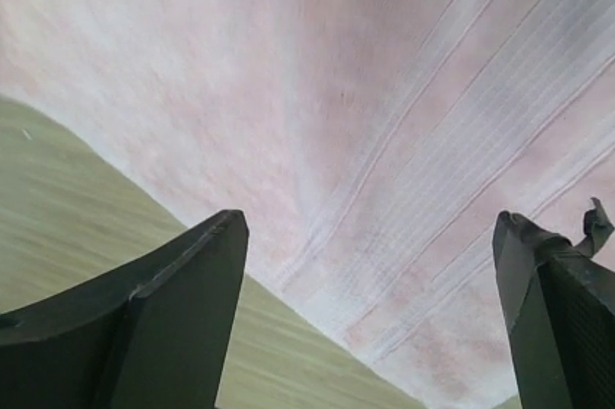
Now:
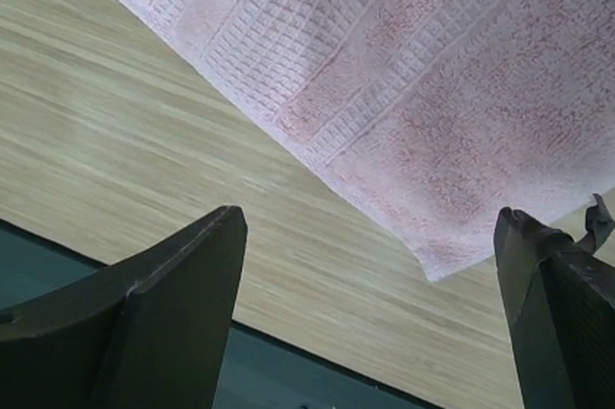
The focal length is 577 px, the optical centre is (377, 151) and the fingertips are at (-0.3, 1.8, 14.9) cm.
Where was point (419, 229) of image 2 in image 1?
[440, 397]
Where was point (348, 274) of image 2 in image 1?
out of view
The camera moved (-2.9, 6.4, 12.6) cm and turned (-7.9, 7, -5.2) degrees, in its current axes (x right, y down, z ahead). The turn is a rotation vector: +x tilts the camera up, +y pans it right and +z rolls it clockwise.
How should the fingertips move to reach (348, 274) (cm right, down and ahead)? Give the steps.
Match in image 1: out of view, so can't triangulate
Depth: about 22.9 cm
Right of the camera = (x - centre x) * depth / focal length = (348 - 377) * 22.9 / 577 = -1.2 cm
Down from the camera = (y - centre y) * depth / focal length = (274 - 151) * 22.9 / 577 = 4.9 cm
Offset = (right, down, depth) - fingertips = (-1.2, 4.9, 22.9) - (-0.3, 1.8, 14.9) = (-0.9, 3.1, 8.0) cm
Between the fingers? no
